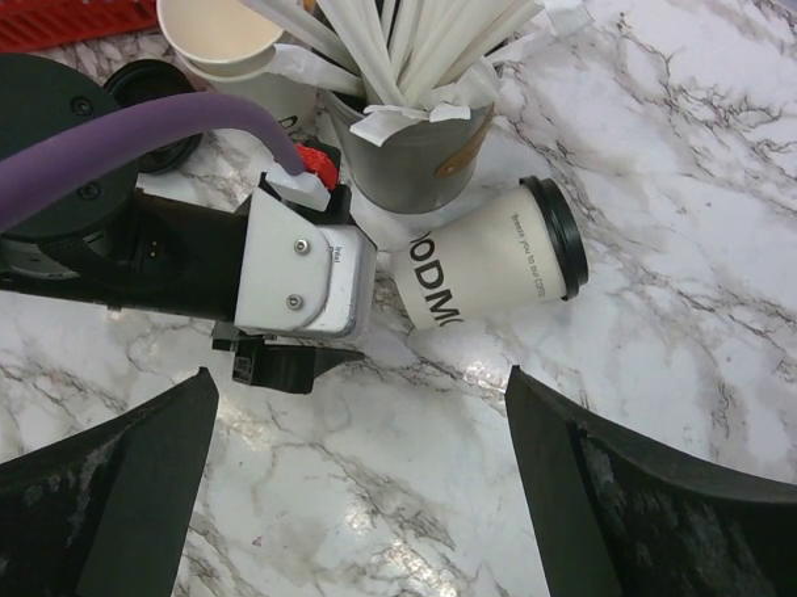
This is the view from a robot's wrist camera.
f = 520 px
At which pixel can you see a black lid, and how far away, in millimetres?
=> (562, 249), 318 mm
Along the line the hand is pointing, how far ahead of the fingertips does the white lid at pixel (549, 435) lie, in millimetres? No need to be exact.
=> Not in frame.
Where in the image do you see a takeout coffee, and how far from the camera (in millimetres)?
=> (489, 261), 335 mm
